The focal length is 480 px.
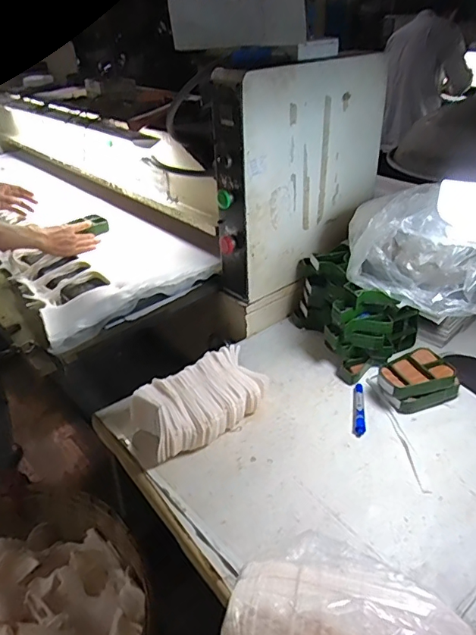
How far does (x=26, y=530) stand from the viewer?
1.204 meters

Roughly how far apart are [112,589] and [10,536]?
0.321 m

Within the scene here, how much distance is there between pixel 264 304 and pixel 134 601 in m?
0.703

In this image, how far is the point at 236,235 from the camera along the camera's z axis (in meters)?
1.087

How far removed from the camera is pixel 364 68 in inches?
44.59

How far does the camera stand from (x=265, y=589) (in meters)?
0.504

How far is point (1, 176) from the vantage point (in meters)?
2.065

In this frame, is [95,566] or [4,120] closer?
[95,566]

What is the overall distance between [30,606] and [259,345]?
736 mm

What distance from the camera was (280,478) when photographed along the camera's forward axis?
0.837 m

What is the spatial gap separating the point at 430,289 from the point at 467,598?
55.6 cm

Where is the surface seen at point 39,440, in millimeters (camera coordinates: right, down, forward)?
(-830, 514, 2016)

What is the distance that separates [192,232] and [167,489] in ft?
2.131

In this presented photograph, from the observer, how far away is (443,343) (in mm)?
1135

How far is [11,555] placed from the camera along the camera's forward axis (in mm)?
1113

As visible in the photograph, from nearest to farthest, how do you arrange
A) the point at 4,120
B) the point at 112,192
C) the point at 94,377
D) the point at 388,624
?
the point at 388,624
the point at 112,192
the point at 94,377
the point at 4,120

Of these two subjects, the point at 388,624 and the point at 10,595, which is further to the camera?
the point at 10,595

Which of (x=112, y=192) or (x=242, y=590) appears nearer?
(x=242, y=590)

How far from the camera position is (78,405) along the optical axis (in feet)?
7.102

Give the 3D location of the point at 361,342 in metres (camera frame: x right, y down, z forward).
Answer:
(0.270, 0.056, 1.060)

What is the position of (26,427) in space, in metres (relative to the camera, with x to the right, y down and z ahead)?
(-0.914, 0.478, 2.092)

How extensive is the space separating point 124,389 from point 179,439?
1.029 meters

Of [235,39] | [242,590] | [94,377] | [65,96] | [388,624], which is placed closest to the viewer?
[388,624]
